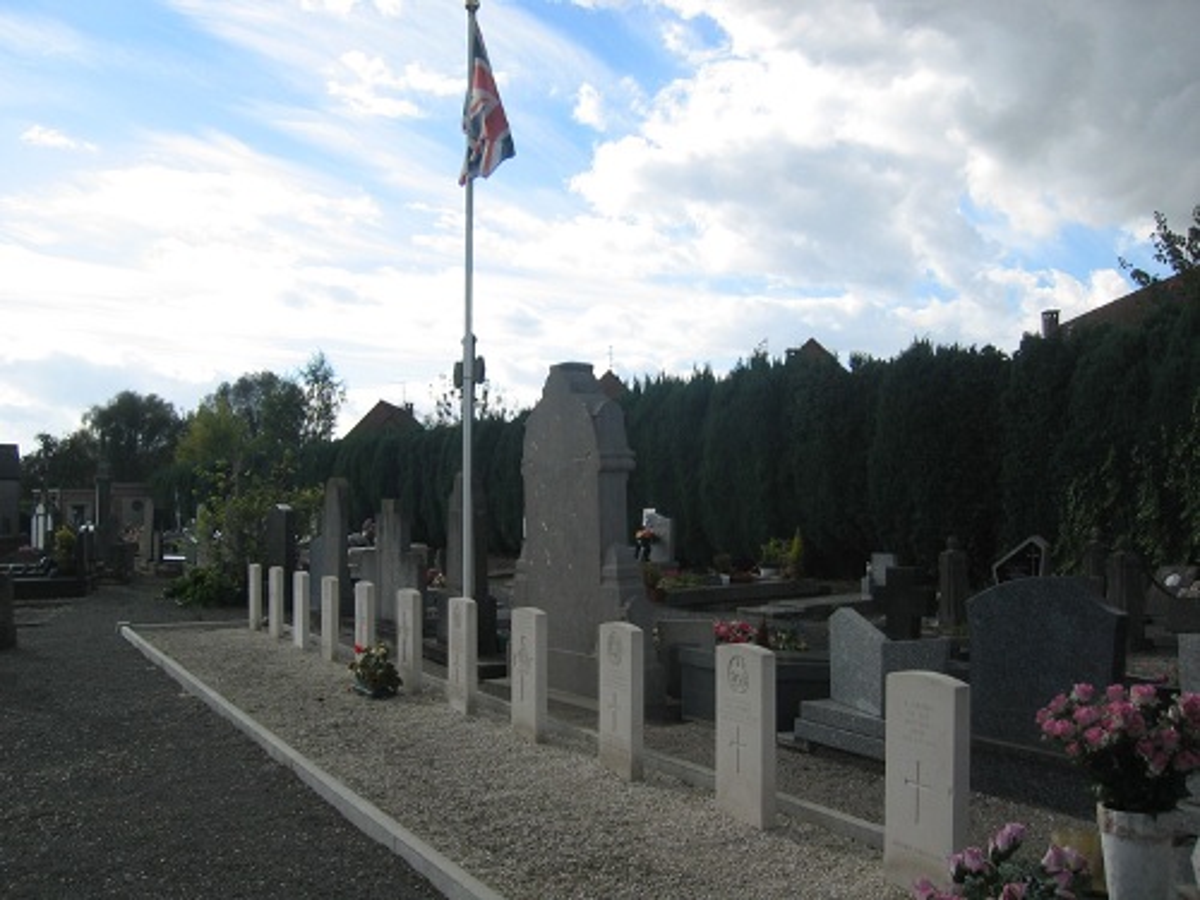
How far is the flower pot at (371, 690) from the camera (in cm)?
1085.2
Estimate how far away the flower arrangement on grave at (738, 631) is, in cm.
1012.5
